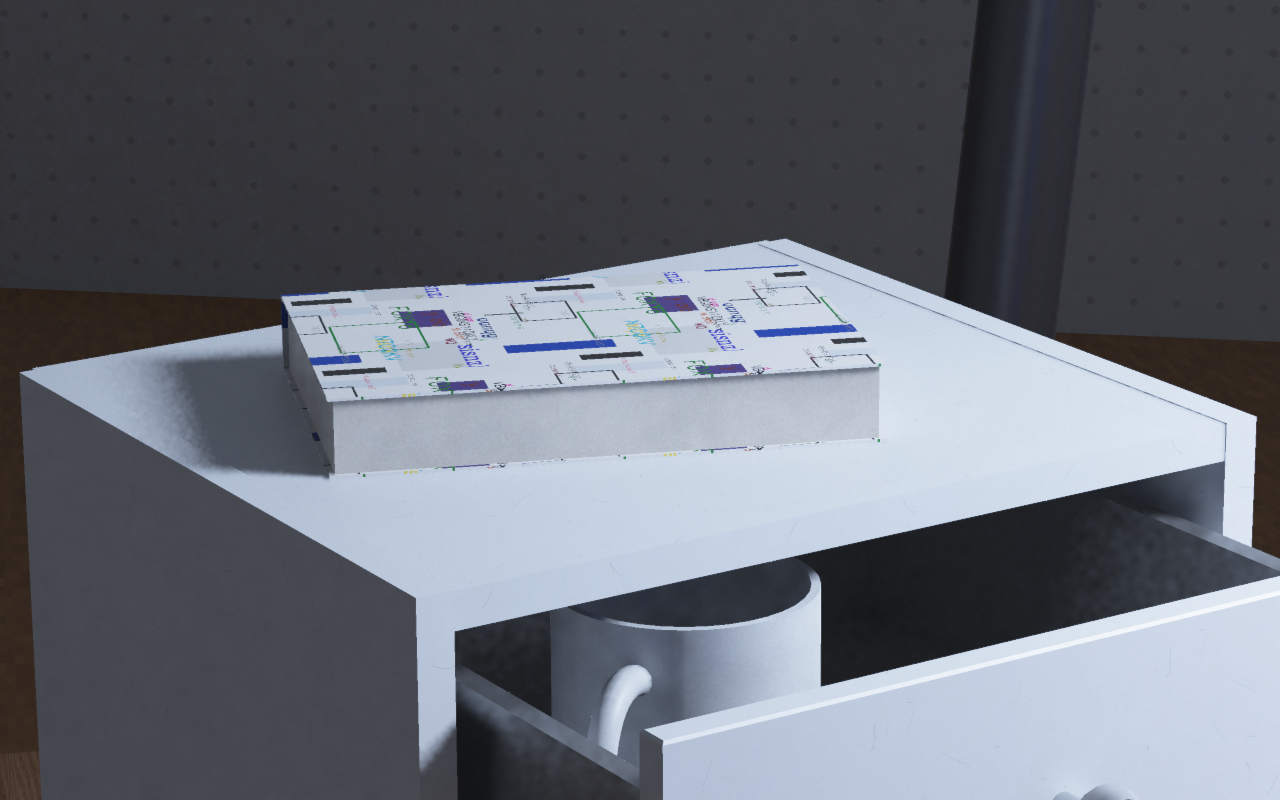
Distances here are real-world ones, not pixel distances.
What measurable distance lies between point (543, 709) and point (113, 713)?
0.492 feet

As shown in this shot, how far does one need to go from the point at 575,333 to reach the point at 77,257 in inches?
166.07

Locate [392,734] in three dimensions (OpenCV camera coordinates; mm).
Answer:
(-74, 100, 1274)

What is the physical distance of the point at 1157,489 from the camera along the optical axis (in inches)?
56.79

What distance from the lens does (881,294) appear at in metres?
1.560

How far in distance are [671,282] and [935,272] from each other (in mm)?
3916

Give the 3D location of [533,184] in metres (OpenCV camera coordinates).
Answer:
(-0.136, -0.276, 5.433)

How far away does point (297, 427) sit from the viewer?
1408 mm

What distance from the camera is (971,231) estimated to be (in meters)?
2.062

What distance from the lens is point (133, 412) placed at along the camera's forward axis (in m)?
1.424

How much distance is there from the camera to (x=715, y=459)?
1.373m

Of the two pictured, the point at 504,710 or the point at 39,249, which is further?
the point at 39,249

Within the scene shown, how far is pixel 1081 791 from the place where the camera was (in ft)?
4.160

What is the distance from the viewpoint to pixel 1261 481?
4790mm

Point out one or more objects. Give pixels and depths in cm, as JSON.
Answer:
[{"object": "book", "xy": [576, 370], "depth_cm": 137.6}]

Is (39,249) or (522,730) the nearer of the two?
(522,730)

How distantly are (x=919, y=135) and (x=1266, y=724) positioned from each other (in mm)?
4049

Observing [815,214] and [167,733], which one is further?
[815,214]
